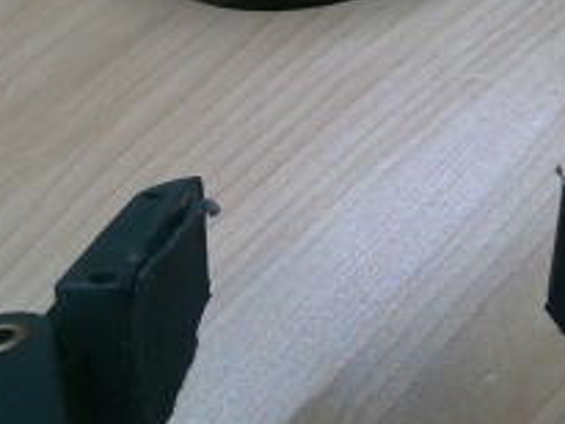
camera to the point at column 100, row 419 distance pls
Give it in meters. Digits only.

0.076

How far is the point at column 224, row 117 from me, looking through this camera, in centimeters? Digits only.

17.6

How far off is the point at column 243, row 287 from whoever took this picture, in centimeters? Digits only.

14.5

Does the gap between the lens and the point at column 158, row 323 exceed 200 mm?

no

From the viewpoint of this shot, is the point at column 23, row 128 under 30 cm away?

yes

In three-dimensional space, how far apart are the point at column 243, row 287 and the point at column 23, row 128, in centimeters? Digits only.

9.7

